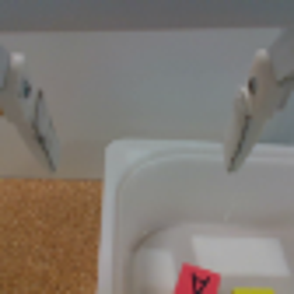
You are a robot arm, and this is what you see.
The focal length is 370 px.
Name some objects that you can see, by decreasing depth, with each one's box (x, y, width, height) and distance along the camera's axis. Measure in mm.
white plastic bin: [98, 140, 196, 154], 398 mm
red letter block: [175, 262, 45, 32], 311 mm

